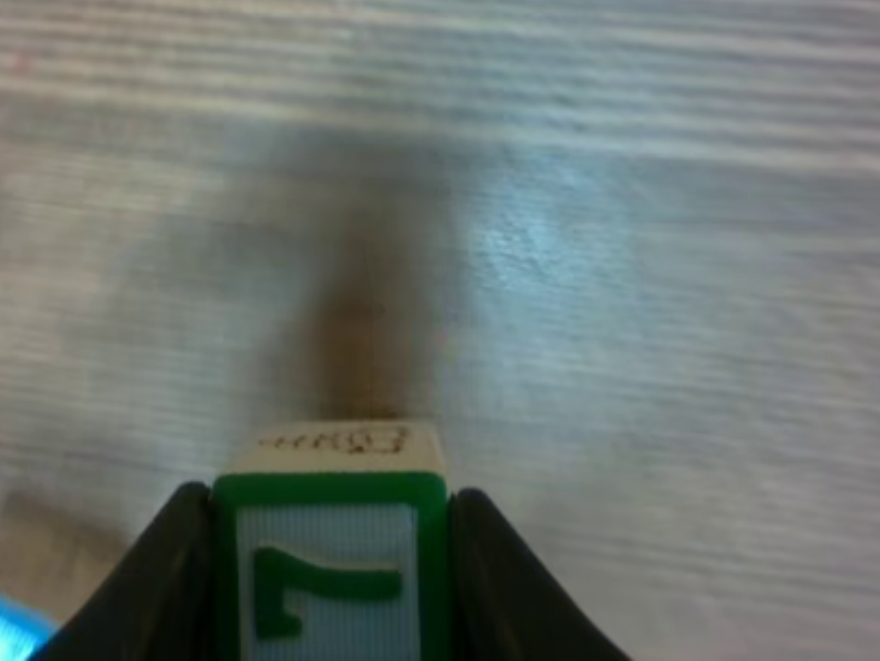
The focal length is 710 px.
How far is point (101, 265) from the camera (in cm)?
14.6
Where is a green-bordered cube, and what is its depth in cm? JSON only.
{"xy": [331, 495], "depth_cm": 7.5}
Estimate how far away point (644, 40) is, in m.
0.14
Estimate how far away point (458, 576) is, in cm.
7.9
